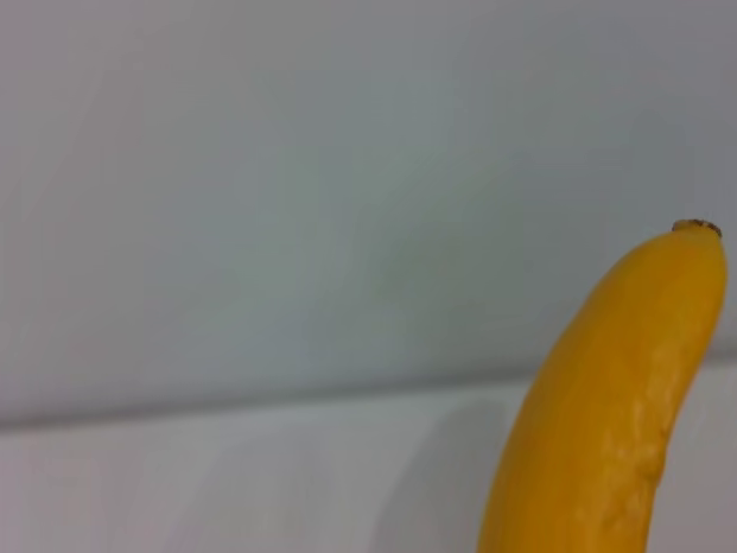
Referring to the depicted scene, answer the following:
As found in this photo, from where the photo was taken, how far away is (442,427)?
0.360 m

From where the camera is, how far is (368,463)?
0.333m

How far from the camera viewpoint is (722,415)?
1.310ft

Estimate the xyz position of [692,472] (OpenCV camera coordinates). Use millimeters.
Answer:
(160, 97, 360)

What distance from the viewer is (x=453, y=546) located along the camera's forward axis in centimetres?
30.4

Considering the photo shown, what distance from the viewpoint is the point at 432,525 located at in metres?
0.310

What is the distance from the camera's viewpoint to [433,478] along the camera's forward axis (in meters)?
0.332

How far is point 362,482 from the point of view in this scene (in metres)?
0.324

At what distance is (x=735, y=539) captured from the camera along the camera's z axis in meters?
0.331

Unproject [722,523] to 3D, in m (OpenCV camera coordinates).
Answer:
(0.163, 0.114, 0.337)
